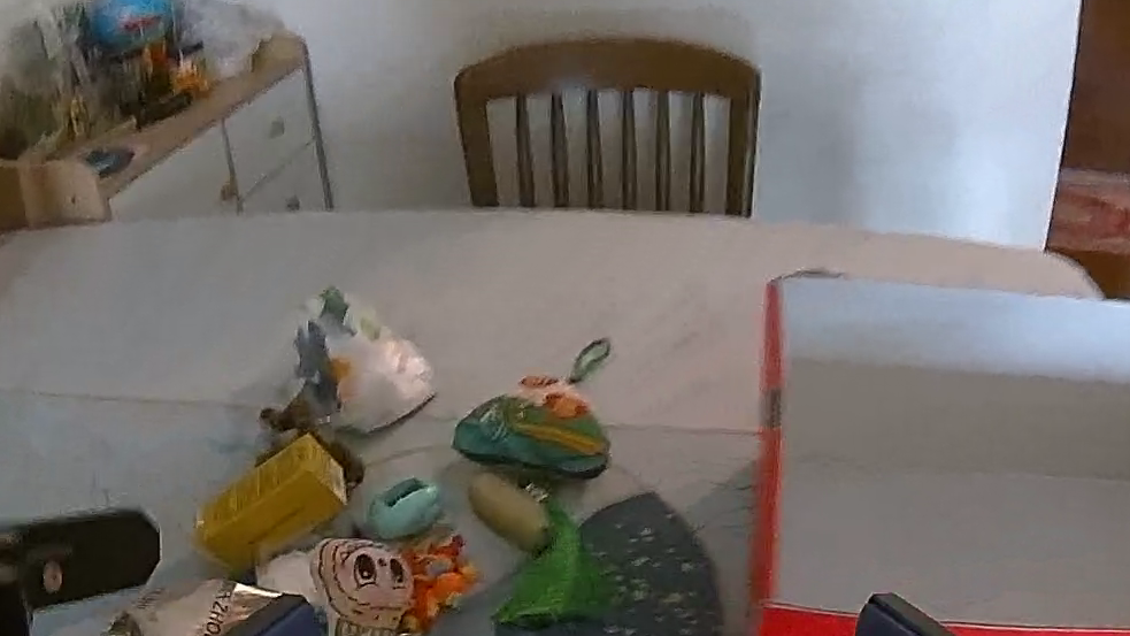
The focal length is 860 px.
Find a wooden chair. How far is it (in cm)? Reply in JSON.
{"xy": [607, 127], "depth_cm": 128.9}
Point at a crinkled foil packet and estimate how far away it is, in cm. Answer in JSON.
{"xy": [191, 615], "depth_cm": 33.0}
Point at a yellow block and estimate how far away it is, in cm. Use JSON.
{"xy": [271, 514], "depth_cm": 39.8}
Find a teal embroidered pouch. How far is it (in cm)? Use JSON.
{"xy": [532, 434], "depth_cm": 44.3}
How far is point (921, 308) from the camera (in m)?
0.402
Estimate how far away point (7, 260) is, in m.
0.786
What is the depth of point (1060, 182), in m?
2.702
